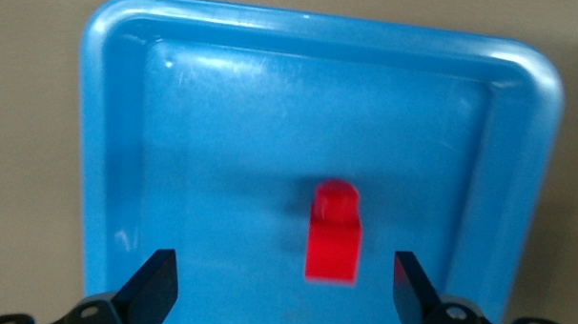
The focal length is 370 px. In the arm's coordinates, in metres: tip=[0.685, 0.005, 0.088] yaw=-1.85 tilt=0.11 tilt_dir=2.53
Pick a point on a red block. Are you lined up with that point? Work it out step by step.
Red block: at (336, 232)
Spot straight below the gripper: (297, 203)
Offset right in the picture ≈ 0.025 m
Offset up in the picture ≈ -0.002 m
Picture right, in the arm's axes = (cos(yaw), sin(yaw)) = (cos(-1.85), sin(-1.85)) = (-0.276, -0.961)
Picture up, in the arm's axes = (-sin(yaw), cos(yaw)) = (0.961, -0.276)
Move = offset right × picture right + offset up × picture up = 0.025 × (-0.276, -0.961) + (-0.002) × (0.961, -0.276) = (-0.009, -0.023) m
Target = tip + move = (0.685, 0.005) + (-0.009, -0.023) = (0.676, -0.018) m
Length of the move = √((-0.009)² + (-0.023)²) = 0.025 m
Lined up (within 0.02 m)? 0.025 ≥ 0.02, so no
